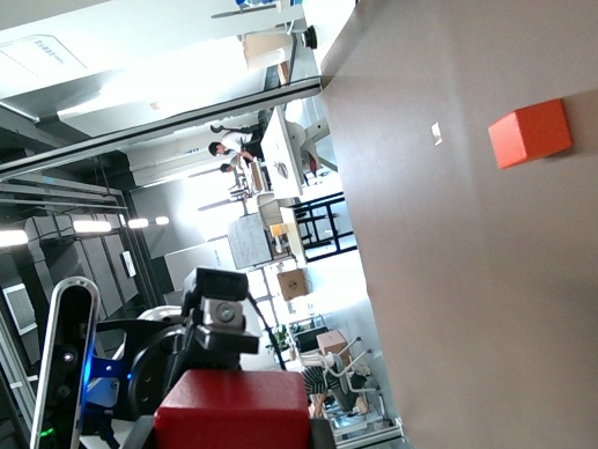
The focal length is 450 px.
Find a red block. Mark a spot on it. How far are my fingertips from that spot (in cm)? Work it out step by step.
Where the fingertips would meet: pixel (237, 442), depth ≈ 16.4 cm
Red block: pixel (534, 132), depth ≈ 43.6 cm
Forward = object depth - fingertip depth = 43.6 - 16.4 = 27.2 cm
Right of the fingertips ≈ 27.4 cm
Down from the fingertips ≈ -20.4 cm
Distance = sqrt(forward^2 + right^2 + down^2) = sqrt(27.2^2 + 27.4^2 + (-20.4)^2) = 43.7 cm
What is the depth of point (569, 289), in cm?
49.7
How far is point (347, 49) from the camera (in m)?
1.017
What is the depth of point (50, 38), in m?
2.593
